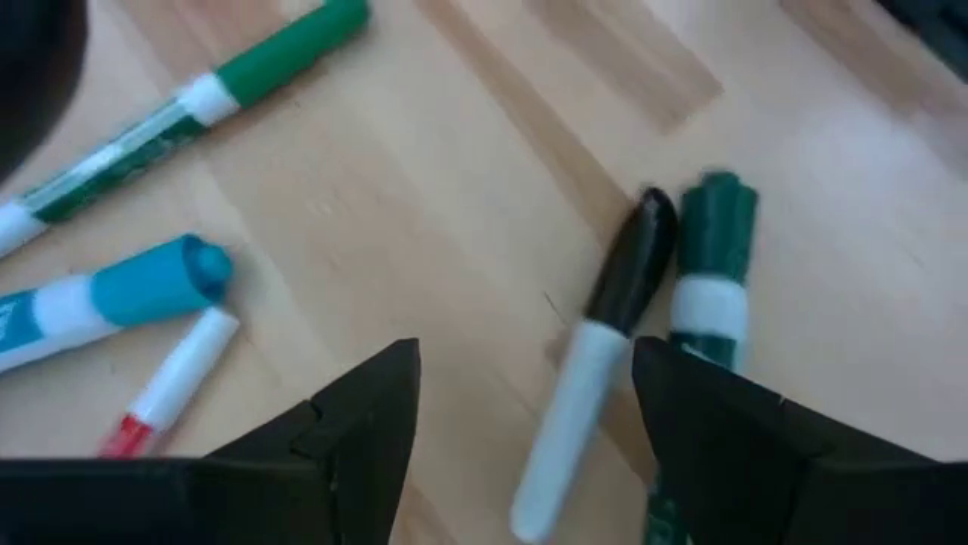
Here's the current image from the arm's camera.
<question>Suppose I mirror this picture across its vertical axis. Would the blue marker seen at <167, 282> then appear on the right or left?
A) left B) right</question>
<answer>B) right</answer>
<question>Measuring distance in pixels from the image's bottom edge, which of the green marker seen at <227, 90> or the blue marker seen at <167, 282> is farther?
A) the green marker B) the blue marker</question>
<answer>A) the green marker</answer>
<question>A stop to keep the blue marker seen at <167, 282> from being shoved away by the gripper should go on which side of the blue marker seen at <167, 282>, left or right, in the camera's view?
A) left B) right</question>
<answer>A) left</answer>
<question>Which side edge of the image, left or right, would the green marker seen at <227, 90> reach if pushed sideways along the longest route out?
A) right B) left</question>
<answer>A) right</answer>
